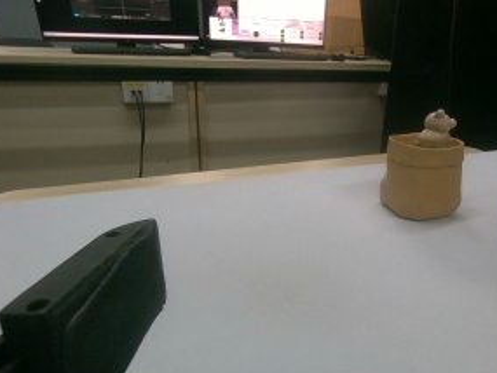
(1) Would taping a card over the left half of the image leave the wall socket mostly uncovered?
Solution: no
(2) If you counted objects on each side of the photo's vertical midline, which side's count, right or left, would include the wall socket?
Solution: left
